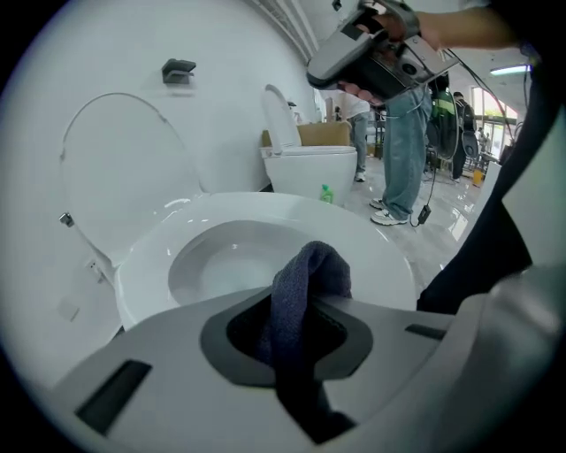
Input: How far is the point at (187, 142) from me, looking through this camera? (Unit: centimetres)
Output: approximately 57.5 centimetres
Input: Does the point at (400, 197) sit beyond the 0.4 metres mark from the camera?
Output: yes
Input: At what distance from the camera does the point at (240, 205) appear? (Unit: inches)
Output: approximately 12.0 inches
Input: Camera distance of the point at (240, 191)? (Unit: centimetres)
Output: approximately 104.8 centimetres
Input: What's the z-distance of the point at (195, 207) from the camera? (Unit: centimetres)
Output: approximately 30.1 centimetres
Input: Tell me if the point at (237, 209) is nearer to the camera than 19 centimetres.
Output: no
